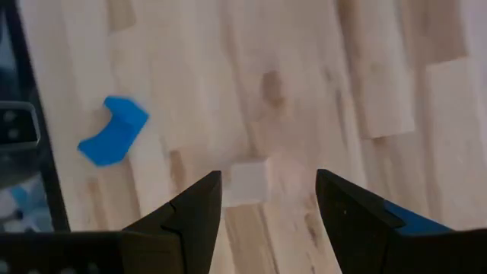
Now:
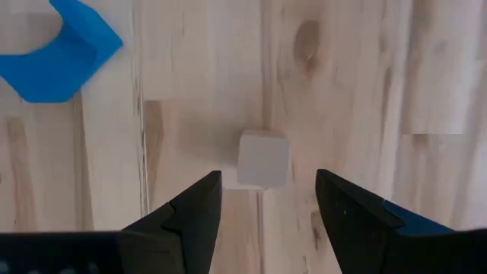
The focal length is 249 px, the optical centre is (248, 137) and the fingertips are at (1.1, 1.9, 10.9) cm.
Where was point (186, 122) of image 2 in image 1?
[197, 161]
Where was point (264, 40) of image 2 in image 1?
[239, 93]
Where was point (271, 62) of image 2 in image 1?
[247, 107]
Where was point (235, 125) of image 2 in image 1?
[230, 156]
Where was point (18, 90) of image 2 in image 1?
[93, 159]
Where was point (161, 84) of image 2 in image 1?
[177, 138]
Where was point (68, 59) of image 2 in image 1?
[118, 134]
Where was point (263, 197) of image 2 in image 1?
[264, 207]
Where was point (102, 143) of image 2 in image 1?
[146, 185]
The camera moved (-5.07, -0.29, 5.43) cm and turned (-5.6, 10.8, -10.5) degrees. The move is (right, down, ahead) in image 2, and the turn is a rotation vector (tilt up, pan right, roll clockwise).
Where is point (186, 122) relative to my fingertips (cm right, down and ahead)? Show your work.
Match in image 1: (197, 161)
Lens distortion: small
Without the rotation = (197, 161) rotated by (5.6, -10.8, 10.5) degrees = (144, 123)
Shift in x = 144 − 186 = -42 px
Pixels from centre = 144 − 248 = -104 px
Depth = (focal length × move right − pixels from centre × move ahead) ÷ shift = (249 × (-5.07) − (-104) × 5.43) ÷ (-42) = (-1262.43 − (-564.72)) ÷ (-42) = -697.71 ÷ (-42) = 16.6 cm
Right of the camera = (x − centre x) × depth ÷ focal length = (186 − 248) × 16.6 ÷ 249 = -4.1 cm
Down from the camera = (y − centre y) × depth ÷ focal length = (122 − 137) × 16.6 ÷ 249 = -1.0 cm
Offset = (right, down, depth) − fingertips = (-4.1, -1.0, 16.6) − (1.1, 1.9, 10.9) = (-5.2, -2.9, 5.7) cm
Would the fingertips close on that exact spot? no
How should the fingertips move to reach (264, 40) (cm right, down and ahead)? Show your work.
Match in image 1: (239, 93)
Lens distortion: small
Without the rotation = (239, 93) rotated by (5.6, -10.8, 10.5) degrees = (202, 61)
Shift in x = 202 − 264 = -62 px
Pixels from centre = 202 − 248 = -46 px
Depth = (focal length × move right − pixels from centre × move ahead) ÷ shift = (249 × (-5.07) − (-46) × 5.43) ÷ (-62) = (-1262.43 − (-249.78)) ÷ (-62) = -1012.65 ÷ (-62) = 16.3 cm
Right of the camera = (x − centre x) × depth ÷ focal length = (264 − 248) × 16.3 ÷ 249 = 1.0 cm
Down from the camera = (y − centre y) × depth ÷ focal length = (40 − 137) × 16.3 ÷ 249 = -6.3 cm
Offset = (right, down, depth) − fingertips = (1.0, -6.3, 16.3) − (1.1, 1.9, 10.9) = (-0.1, -8.2, 5.4) cm
Would the fingertips close on that exact spot? no
